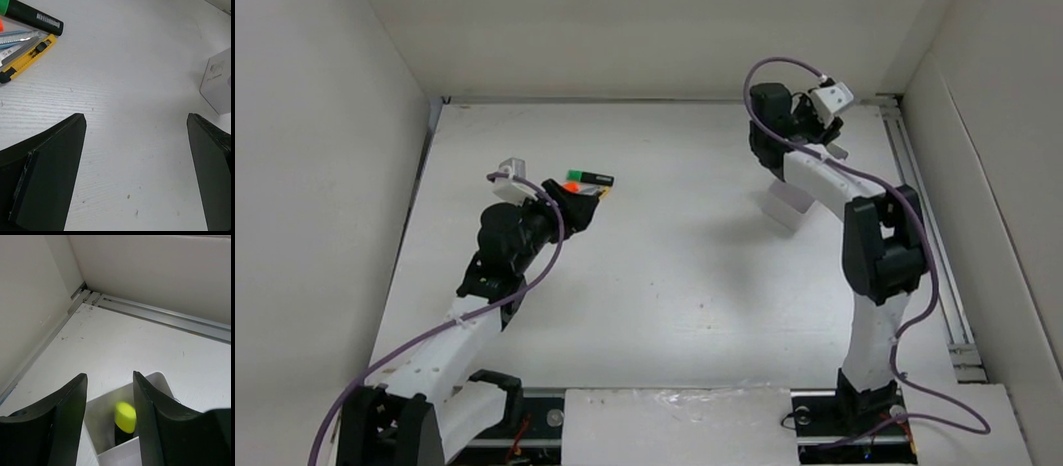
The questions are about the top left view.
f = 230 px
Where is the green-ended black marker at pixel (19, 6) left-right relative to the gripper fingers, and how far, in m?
0.154 left
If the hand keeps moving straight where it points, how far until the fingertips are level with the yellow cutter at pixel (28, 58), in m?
0.136
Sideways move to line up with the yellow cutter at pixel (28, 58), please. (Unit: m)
0.142 left
